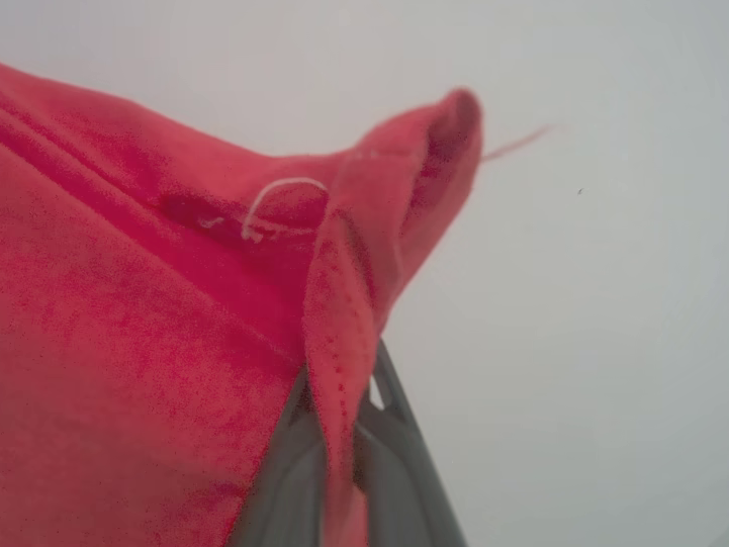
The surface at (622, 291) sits 45.1 centimetres from the camera.
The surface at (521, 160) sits 42.2 centimetres from the camera.
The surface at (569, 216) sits 43.6 centimetres from the camera.
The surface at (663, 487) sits 38.9 centimetres from the camera.
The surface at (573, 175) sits 42.5 centimetres from the camera.
